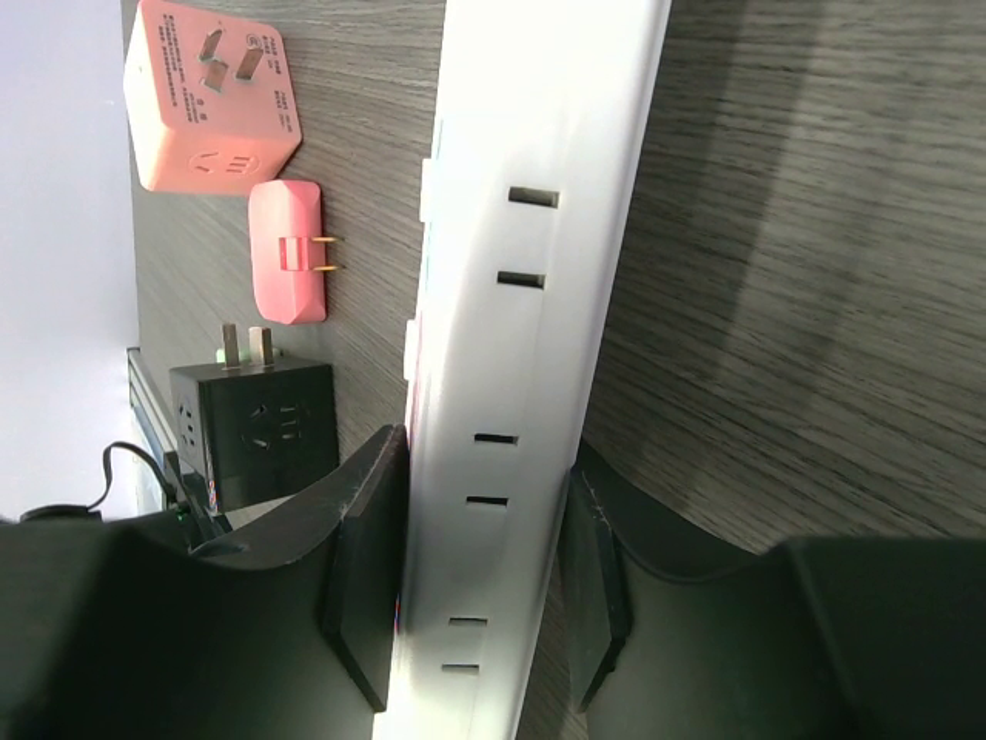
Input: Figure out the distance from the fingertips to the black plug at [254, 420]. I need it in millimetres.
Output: About 151 mm
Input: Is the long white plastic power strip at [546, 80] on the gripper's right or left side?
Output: Right
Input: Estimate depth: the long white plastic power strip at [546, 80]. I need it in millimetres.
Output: About 90 mm
